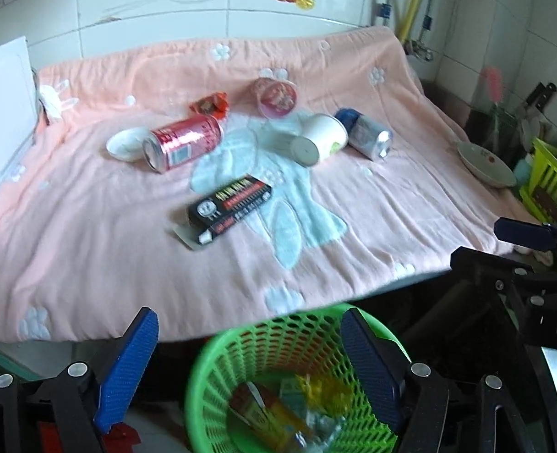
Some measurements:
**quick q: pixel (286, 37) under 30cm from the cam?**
Nope.

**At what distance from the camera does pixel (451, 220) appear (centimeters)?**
39.8cm.

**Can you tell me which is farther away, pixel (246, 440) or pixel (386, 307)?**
Pixel (386, 307).

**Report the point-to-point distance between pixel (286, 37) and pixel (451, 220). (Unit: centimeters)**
51.5cm.

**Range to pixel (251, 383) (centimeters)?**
41.6cm.

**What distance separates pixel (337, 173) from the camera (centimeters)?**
43.9cm.

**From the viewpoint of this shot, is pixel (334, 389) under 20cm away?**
Nope.

